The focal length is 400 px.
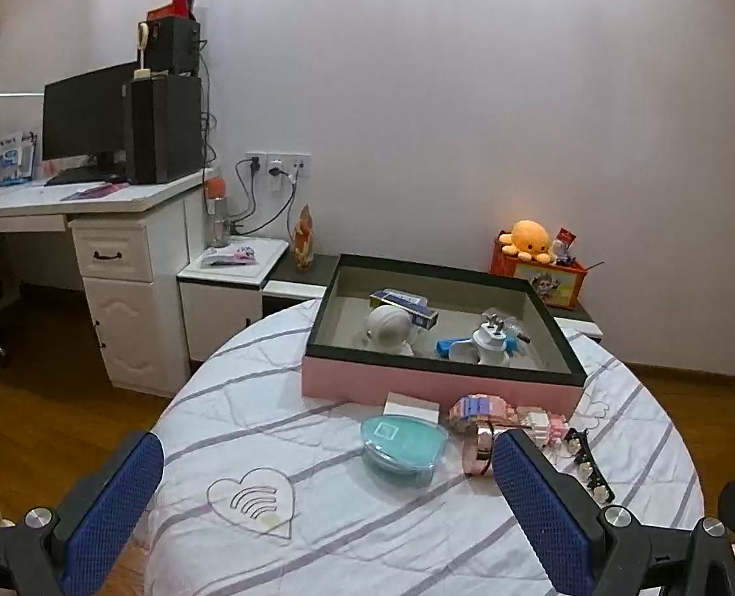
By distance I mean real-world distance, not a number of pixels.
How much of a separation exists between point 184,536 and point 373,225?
1.370 meters

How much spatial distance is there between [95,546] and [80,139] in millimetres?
1716

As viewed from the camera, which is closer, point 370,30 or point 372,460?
point 372,460

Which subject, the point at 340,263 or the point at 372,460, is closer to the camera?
the point at 372,460

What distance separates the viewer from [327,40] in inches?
47.55

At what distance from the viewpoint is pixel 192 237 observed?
4.256 ft

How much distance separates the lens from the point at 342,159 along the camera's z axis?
4.607 feet

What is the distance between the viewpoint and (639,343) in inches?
64.93

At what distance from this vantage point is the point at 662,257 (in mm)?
1460

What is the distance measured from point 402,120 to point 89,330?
1670mm

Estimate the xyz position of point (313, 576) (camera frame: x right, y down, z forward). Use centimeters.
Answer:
(-3.0, 17.8, 20.8)

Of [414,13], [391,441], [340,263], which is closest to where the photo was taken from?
[391,441]

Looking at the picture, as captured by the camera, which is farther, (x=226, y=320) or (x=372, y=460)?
(x=226, y=320)

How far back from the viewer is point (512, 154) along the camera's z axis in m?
1.356

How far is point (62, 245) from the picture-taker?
64.16 inches

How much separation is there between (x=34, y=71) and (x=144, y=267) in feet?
4.718

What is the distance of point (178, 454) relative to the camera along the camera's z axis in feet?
0.921

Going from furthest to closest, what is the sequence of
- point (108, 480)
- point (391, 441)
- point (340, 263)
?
point (340, 263)
point (391, 441)
point (108, 480)

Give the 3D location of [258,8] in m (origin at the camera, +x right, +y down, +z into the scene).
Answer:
(-0.363, -1.079, 1.147)

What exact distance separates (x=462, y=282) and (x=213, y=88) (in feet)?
4.210

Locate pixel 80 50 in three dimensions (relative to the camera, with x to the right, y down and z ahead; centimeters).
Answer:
(-124.2, -116.0, 118.3)

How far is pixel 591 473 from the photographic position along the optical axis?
0.967 ft

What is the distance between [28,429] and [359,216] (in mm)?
1493
